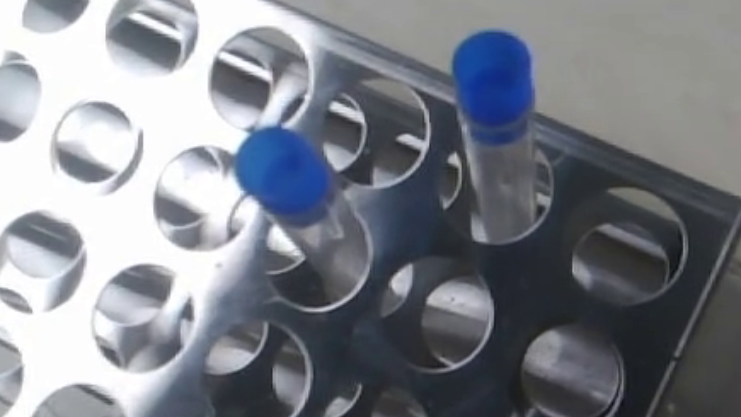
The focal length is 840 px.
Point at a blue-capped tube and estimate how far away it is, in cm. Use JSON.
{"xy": [493, 62], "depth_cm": 12.1}
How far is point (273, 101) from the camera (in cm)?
16.5
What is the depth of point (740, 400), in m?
0.224
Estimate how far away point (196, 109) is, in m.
0.165
